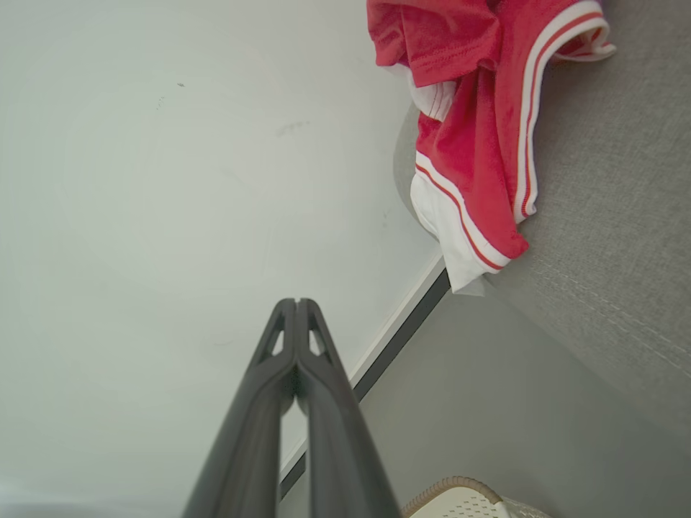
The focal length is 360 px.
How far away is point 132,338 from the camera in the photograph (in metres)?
0.62

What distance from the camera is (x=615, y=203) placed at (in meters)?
0.19

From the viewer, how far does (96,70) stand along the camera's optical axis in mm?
447

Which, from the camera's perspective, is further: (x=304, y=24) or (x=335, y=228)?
(x=335, y=228)

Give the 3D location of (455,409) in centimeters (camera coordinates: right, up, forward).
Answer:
(19.4, -26.7, 62.3)

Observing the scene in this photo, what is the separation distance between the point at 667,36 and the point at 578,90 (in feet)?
0.14

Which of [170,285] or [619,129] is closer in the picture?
[619,129]

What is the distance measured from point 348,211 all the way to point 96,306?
19.18 inches

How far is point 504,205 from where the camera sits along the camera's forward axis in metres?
0.23

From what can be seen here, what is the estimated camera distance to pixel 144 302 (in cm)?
59.5

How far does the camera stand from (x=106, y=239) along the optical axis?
0.54 meters

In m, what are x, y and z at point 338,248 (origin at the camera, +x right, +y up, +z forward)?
(-0.016, 0.019, 0.646)

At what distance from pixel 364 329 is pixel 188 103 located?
0.52 meters

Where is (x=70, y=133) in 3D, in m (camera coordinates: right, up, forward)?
(-0.397, 0.185, 0.466)

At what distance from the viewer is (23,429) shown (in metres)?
0.64

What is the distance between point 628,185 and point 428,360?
23.78 inches

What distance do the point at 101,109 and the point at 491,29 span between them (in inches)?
19.87

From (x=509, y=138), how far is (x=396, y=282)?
0.50 metres

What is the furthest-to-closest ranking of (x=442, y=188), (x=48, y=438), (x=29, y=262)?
(x=48, y=438) → (x=29, y=262) → (x=442, y=188)

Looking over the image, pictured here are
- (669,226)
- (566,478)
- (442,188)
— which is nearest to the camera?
(669,226)

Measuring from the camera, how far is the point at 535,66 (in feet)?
0.61

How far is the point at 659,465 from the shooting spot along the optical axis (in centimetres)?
37.6
